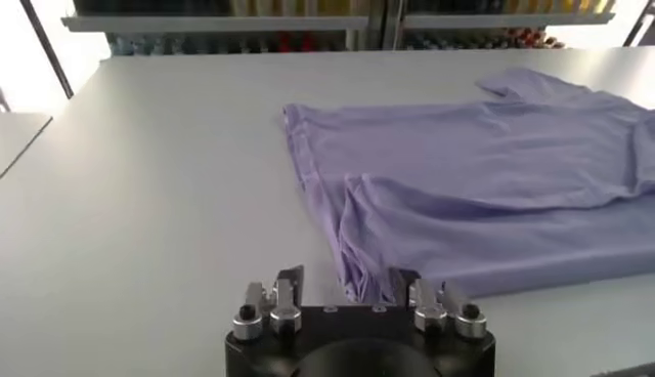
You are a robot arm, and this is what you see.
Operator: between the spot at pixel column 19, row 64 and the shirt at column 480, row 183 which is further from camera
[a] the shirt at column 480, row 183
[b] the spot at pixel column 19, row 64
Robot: b
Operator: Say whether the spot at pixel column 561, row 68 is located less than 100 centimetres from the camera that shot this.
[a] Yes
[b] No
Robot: a
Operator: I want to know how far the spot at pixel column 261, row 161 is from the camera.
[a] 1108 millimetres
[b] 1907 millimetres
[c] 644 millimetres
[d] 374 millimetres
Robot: d
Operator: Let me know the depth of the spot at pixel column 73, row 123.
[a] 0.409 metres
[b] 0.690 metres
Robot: a
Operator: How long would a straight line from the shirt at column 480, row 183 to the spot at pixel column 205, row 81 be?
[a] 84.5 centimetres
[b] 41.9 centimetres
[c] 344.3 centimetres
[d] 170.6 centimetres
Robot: b
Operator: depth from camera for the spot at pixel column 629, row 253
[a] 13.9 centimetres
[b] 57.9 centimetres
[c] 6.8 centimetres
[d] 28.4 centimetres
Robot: d
